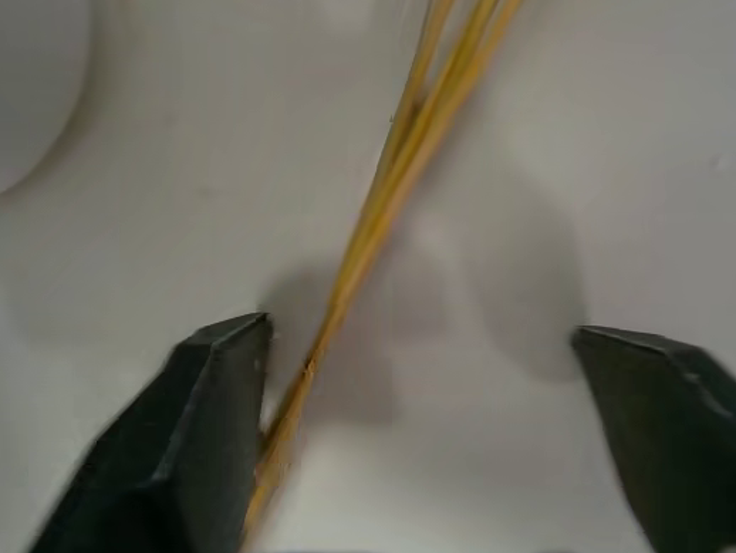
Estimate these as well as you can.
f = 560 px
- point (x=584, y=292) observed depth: 10.4 cm
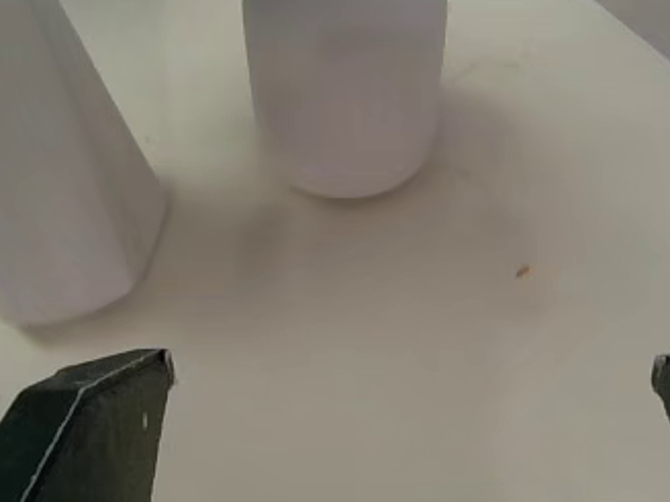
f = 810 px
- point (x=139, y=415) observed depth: 9.2 cm
